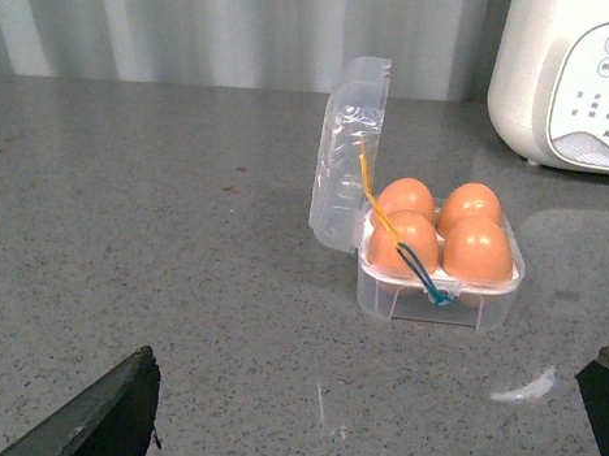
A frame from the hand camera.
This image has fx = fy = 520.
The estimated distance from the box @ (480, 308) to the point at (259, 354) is 13.4 cm.
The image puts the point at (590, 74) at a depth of 46.7 cm.
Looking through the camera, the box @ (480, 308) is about 30.6 cm away.
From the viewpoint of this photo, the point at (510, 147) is 56.1 cm away.
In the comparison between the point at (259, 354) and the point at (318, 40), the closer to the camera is the point at (259, 354).
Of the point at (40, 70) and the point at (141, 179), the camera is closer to the point at (141, 179).
